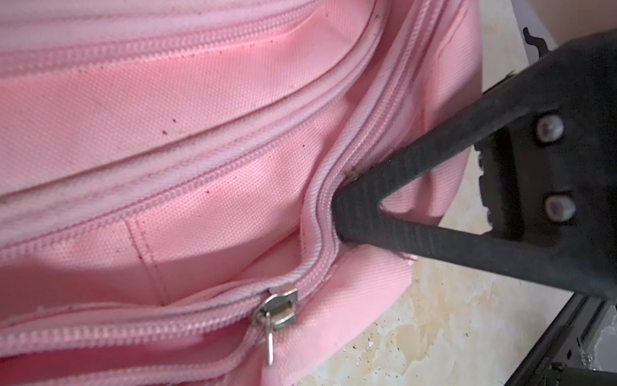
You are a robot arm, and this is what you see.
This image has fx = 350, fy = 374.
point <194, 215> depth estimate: 8.8cm.
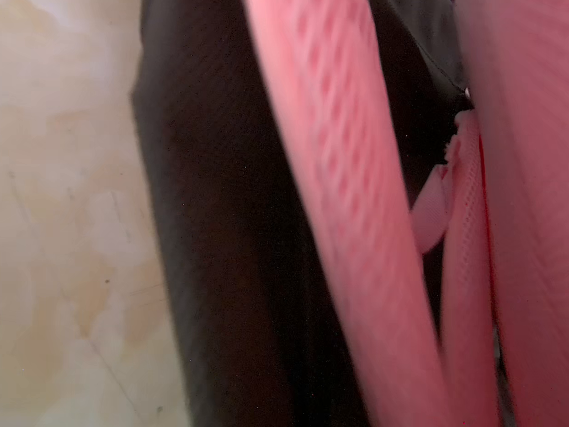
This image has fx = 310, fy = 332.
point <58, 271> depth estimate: 9.2cm.
